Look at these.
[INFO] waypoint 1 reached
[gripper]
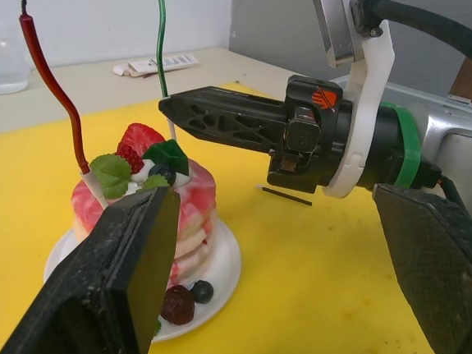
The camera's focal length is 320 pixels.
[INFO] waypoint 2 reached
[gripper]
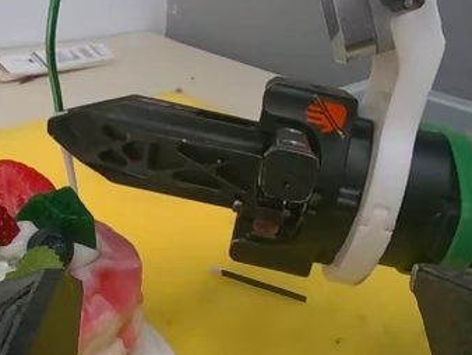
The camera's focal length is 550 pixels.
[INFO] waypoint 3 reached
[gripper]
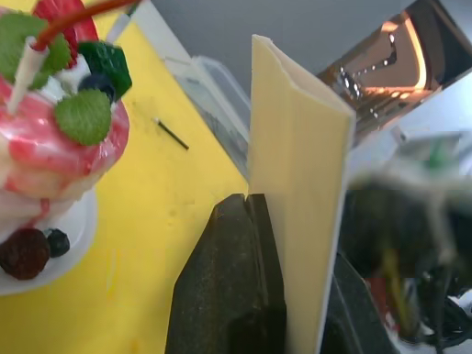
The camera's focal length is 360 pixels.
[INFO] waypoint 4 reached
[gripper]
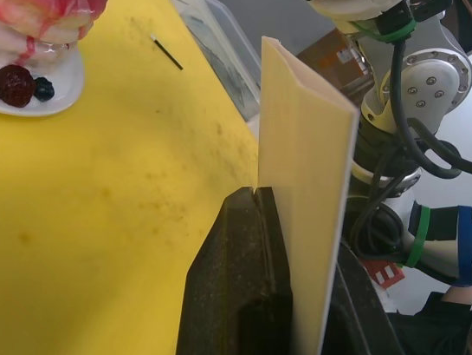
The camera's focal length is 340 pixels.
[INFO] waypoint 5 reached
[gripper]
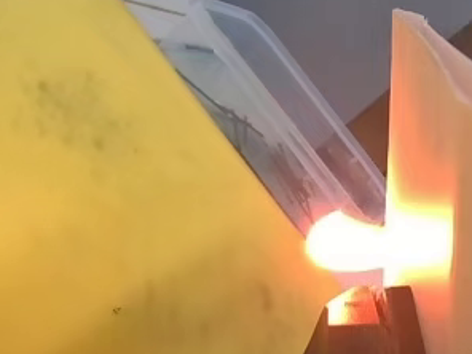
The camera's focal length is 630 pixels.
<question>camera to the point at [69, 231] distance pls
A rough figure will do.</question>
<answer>About 27 cm.</answer>
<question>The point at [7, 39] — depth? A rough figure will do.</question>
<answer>About 33 cm.</answer>
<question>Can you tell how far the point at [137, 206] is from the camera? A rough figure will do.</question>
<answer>About 31 cm.</answer>
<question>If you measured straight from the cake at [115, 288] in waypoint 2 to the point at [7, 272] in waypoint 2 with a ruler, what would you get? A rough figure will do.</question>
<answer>About 4 cm.</answer>
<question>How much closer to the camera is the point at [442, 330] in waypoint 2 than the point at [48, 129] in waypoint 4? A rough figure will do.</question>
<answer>12 cm.</answer>
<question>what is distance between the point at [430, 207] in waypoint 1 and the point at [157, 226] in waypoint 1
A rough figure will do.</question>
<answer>About 6 cm.</answer>
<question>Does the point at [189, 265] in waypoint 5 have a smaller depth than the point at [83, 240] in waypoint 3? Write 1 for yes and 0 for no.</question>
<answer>0</answer>
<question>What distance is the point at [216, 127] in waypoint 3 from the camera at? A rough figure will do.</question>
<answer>About 51 cm.</answer>
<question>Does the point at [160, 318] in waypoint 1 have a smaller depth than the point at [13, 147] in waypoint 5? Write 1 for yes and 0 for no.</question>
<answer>1</answer>
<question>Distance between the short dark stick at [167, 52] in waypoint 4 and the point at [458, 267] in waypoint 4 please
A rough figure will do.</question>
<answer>About 37 cm.</answer>
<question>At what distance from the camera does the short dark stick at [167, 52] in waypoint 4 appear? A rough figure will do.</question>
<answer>About 39 cm.</answer>
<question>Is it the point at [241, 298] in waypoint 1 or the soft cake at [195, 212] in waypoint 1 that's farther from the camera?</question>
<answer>The point at [241, 298] in waypoint 1.</answer>
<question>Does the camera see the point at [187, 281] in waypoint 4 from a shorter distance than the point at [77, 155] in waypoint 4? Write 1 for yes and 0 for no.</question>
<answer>1</answer>
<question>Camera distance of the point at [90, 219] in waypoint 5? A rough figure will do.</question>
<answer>About 28 cm.</answer>
